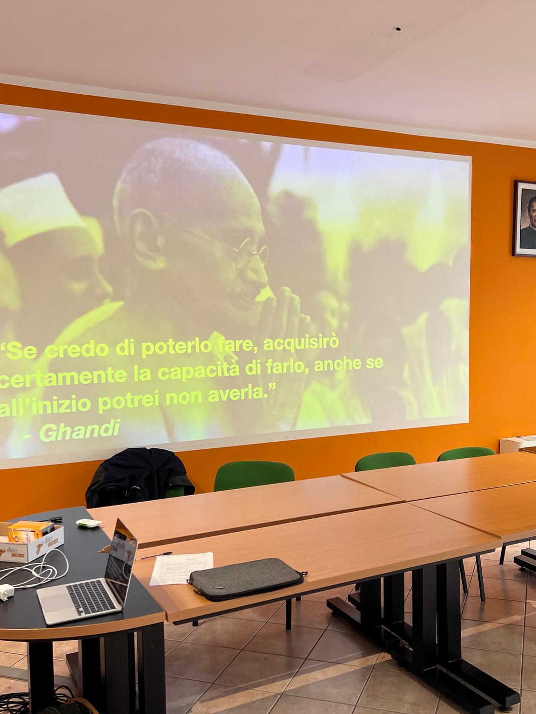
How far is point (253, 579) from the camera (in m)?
2.26
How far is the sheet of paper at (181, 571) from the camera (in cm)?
241.6
